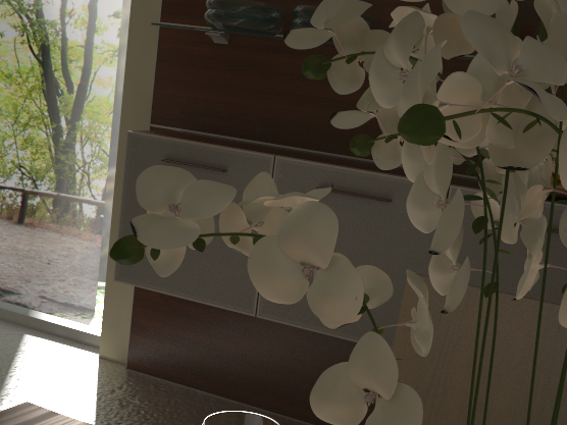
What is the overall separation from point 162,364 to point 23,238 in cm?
101

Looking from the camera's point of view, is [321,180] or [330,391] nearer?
[330,391]

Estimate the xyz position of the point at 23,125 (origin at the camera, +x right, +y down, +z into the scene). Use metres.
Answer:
(-1.19, -0.40, 4.21)

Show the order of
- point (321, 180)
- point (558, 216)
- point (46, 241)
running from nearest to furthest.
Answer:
point (558, 216) → point (321, 180) → point (46, 241)

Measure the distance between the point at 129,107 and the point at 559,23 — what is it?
3557mm

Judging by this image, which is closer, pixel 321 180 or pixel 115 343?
pixel 321 180

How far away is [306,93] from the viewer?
3372 mm

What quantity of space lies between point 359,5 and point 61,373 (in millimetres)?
3520

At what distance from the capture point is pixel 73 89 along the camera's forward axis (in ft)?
13.3

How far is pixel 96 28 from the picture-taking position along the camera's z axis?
3985 mm

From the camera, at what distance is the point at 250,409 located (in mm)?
3559

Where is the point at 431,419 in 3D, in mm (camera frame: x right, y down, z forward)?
(227, 317, 1370)

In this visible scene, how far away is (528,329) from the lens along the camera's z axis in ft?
4.39

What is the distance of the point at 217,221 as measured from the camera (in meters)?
3.19

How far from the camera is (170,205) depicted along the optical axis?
36cm

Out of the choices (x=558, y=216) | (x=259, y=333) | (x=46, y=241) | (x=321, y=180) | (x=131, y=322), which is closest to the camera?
(x=558, y=216)

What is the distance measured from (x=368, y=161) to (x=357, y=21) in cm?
285

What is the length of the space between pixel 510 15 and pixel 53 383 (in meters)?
3.46

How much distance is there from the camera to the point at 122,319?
12.8 feet

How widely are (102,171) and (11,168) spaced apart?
52 cm

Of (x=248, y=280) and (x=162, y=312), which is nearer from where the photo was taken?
(x=248, y=280)

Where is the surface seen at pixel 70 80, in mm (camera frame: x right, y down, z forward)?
(-944, -588, 4070)

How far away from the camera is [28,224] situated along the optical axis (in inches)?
167
